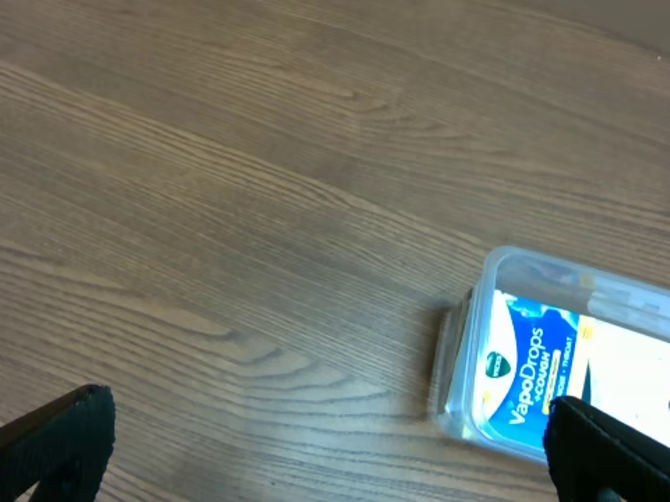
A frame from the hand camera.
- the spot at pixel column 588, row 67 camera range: 55.9 centimetres
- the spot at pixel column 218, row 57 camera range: 48.0 centimetres
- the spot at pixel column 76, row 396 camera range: 8.2 centimetres
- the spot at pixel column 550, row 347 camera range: 34.3 centimetres
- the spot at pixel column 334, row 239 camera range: 41.0 centimetres
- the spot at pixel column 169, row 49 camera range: 47.5 centimetres
